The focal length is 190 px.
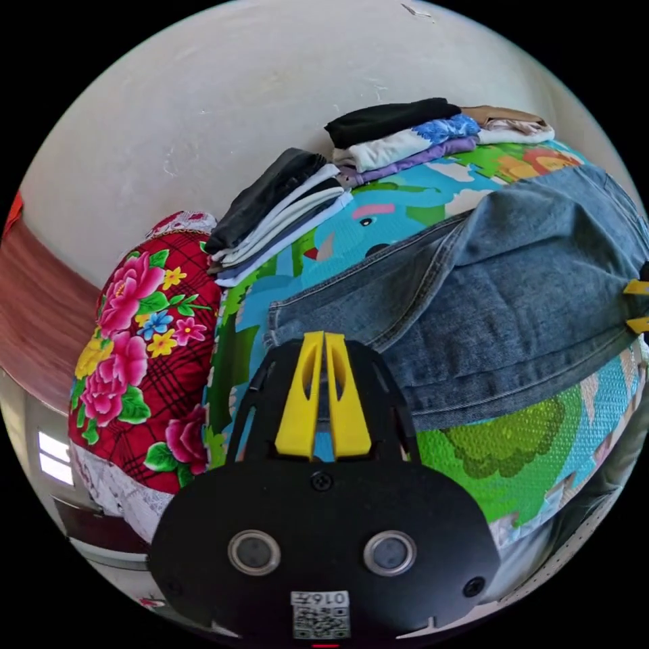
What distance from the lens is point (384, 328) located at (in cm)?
24.1

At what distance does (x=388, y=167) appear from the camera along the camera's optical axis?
1.333 ft

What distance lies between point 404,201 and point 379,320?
32.0 centimetres

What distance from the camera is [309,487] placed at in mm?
44

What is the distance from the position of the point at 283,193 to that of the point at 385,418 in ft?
1.68

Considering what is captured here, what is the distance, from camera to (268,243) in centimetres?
48.3

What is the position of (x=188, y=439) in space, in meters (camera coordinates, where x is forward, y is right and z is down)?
(0.276, -0.270, 0.213)

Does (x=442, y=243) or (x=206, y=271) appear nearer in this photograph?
(x=442, y=243)

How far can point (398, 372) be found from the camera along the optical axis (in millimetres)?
213

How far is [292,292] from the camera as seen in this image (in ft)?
1.30

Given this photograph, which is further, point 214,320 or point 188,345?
point 214,320

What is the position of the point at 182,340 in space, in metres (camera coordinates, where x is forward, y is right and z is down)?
(0.382, -0.347, 0.026)

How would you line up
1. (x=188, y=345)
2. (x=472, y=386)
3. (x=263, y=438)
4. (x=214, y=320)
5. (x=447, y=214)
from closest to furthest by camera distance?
1. (x=263, y=438)
2. (x=472, y=386)
3. (x=447, y=214)
4. (x=188, y=345)
5. (x=214, y=320)

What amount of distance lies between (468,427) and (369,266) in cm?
27.3

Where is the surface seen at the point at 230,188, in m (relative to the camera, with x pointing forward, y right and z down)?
(0.662, -0.442, -0.647)

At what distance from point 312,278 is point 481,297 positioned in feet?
1.00

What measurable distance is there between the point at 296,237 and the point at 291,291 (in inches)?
7.58

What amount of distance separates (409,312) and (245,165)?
2.992 feet

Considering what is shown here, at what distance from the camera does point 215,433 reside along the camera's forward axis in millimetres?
320

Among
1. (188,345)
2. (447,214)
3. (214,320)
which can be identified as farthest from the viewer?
(214,320)

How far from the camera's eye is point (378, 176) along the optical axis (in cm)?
42.9

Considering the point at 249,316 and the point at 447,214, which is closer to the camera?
the point at 447,214

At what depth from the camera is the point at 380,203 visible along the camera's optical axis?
1.280 feet
